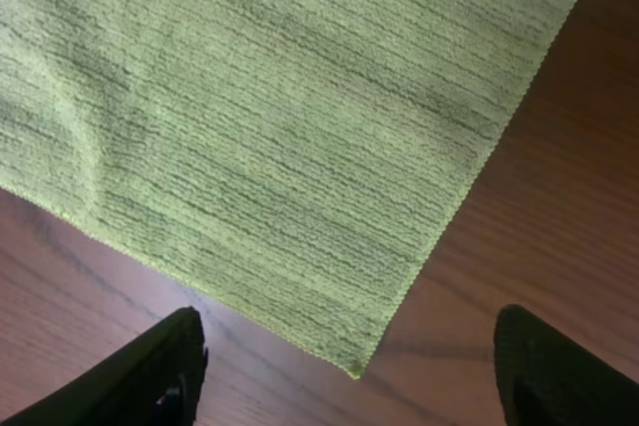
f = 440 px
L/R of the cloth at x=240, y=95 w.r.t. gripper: Left.
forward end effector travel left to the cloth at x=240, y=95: 0.13 metres.
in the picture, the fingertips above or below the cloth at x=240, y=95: Below.
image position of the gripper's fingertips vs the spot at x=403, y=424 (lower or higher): Higher.
